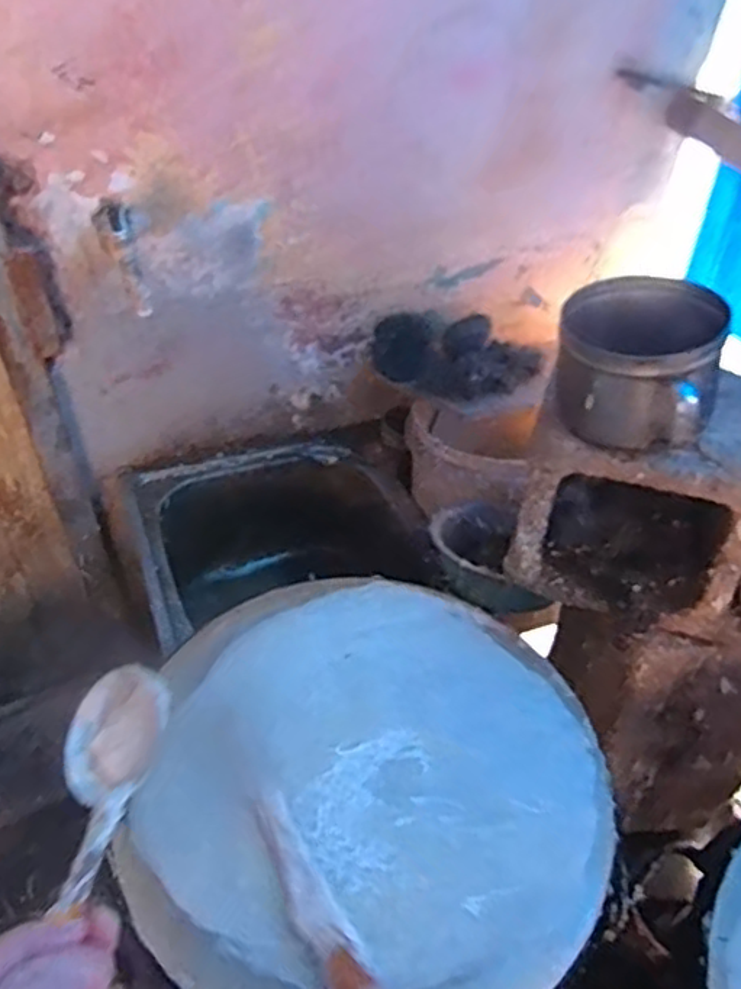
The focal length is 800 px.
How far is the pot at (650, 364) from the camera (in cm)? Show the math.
Edges: (554, 364), (719, 364)
Physical size: about 14.1 cm
Apparent size = 719 - 554 = 165 px
Distance from the camera = focal length * physical size / apparent size = 800 * 14.1 / 165 = 68.4 cm
